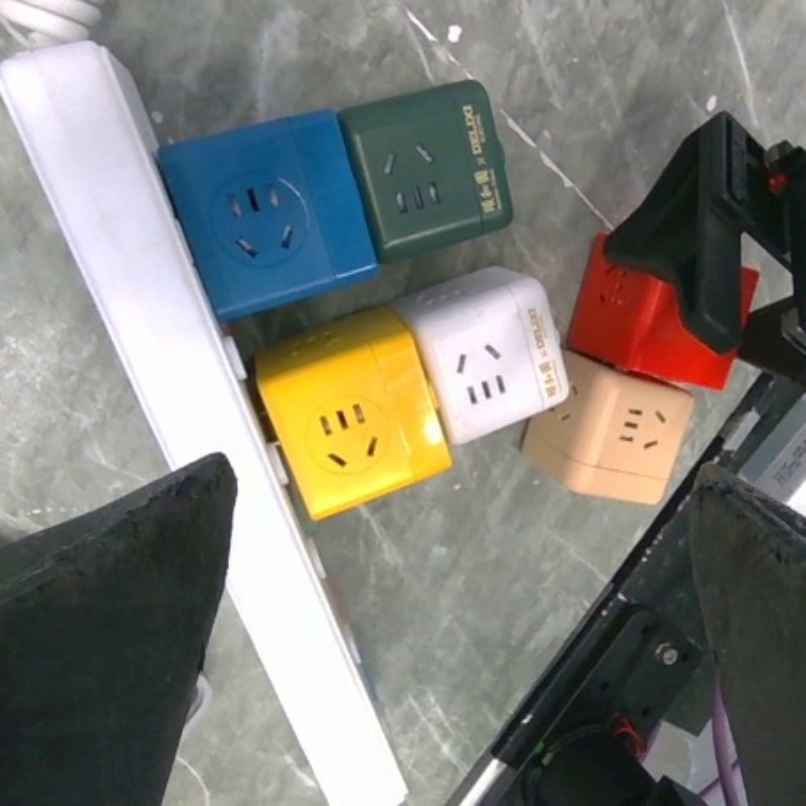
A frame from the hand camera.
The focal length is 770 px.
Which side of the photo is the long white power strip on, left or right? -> left
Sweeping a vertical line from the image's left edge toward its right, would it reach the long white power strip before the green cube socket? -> yes
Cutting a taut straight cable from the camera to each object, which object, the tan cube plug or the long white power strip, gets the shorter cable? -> the long white power strip
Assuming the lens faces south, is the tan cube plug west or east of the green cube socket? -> west
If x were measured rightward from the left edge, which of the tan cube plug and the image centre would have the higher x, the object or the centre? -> the object
